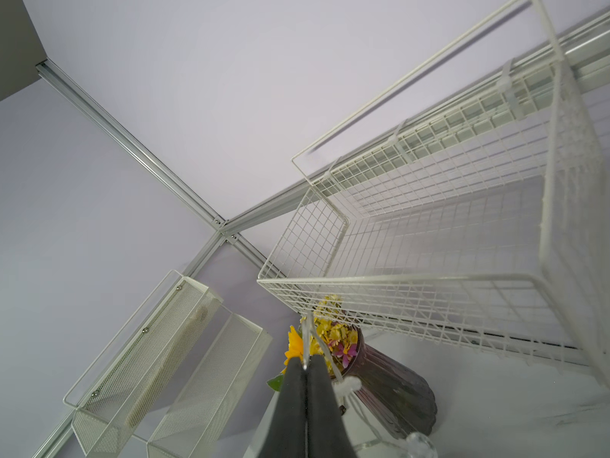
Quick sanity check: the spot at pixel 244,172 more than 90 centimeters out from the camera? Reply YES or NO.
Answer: NO
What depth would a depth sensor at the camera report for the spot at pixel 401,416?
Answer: 41.1 centimeters
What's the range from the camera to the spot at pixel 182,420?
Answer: 63.0 centimeters
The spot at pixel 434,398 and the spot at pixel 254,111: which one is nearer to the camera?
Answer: the spot at pixel 254,111
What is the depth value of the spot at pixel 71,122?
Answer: 61.4 centimeters
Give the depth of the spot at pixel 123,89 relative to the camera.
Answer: 50.9 centimeters
